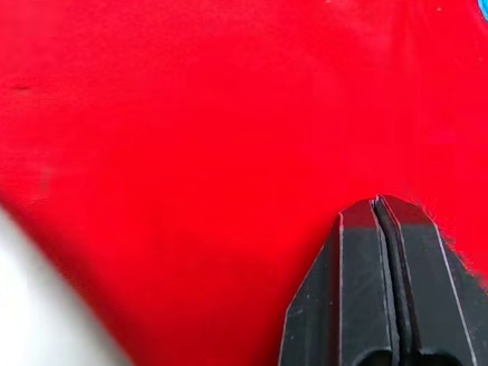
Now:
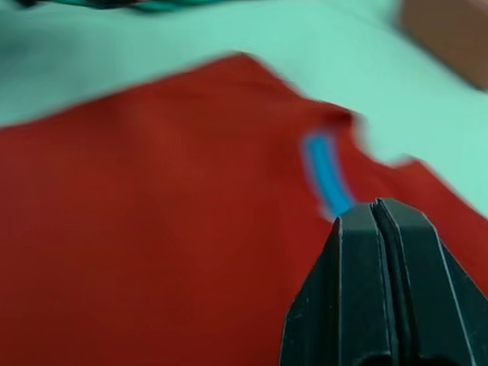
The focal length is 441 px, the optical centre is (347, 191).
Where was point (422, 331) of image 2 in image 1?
on the gripper
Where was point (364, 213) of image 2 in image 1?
on the gripper
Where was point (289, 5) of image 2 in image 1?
out of view
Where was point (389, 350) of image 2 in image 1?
on the gripper
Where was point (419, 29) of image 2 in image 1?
out of view
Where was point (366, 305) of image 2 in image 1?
on the gripper
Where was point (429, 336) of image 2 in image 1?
on the gripper
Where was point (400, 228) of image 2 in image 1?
on the gripper
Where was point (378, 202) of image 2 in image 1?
on the gripper
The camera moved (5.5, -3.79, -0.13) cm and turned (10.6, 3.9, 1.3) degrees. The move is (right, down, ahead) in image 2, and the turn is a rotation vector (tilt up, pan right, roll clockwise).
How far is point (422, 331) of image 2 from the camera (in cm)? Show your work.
Same point in image 1: it moves with the camera, so can't triangulate
Depth ≈ 5.8 cm
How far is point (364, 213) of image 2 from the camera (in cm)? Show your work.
Same point in image 1: it moves with the camera, so can't triangulate
Depth ≈ 8.2 cm
